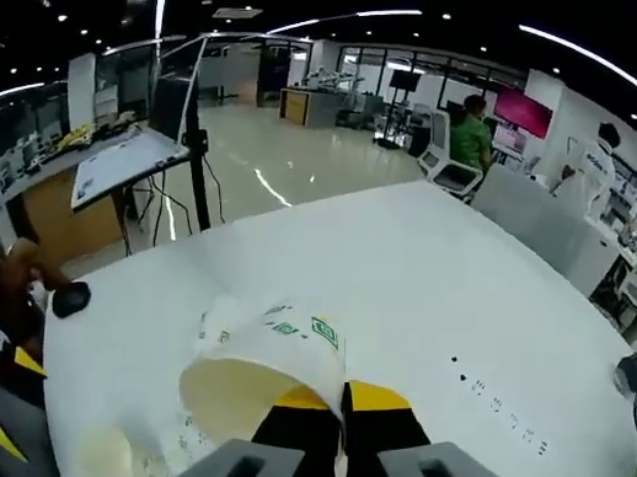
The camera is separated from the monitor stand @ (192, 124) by 536 millimeters.
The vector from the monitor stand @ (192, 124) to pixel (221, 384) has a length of 623 millimeters.
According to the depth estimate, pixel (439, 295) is 427 millimeters from the camera.
